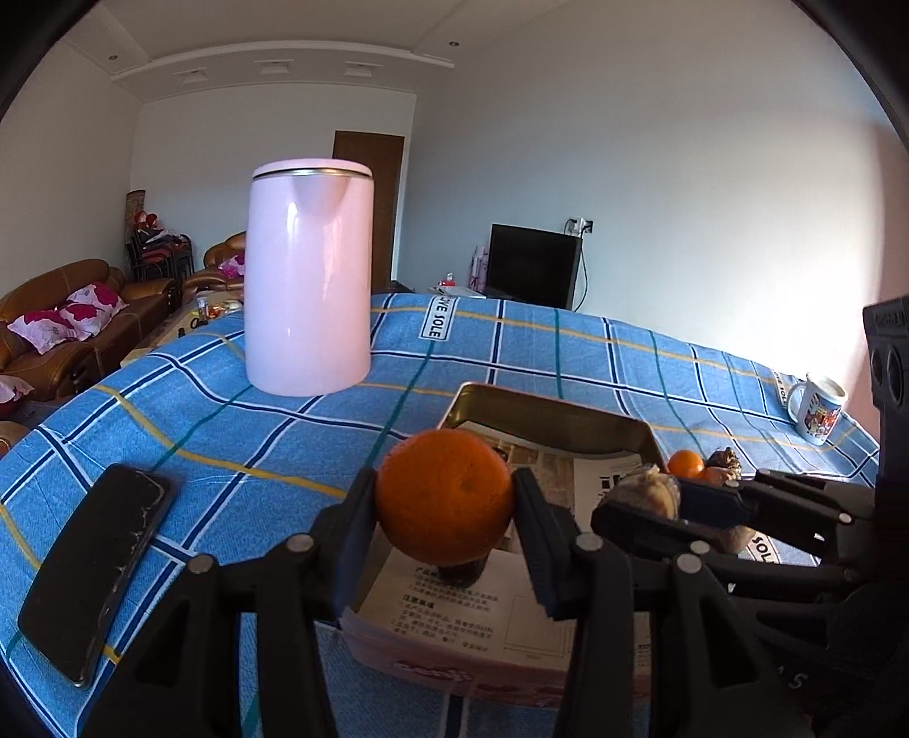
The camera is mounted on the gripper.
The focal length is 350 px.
If pixels are streamed from the bottom row upward, does the orange seen at (443, 487) arrive after the tall pink kettle?
[a] no
[b] yes
-> [a] no
After flipping this image so left swaps with right, is the tall pink kettle on the right or left?
[a] right
[b] left
-> [a] right
A laser rangefinder at the camera fires one pulse that strikes both the orange seen at (443, 487) and the tall pink kettle. Does the reflection off the orange seen at (443, 487) come back later?
[a] yes
[b] no
-> [b] no
Is the claim 'the tall pink kettle is not on the right side of the photo' correct?
[a] yes
[b] no
-> [a] yes
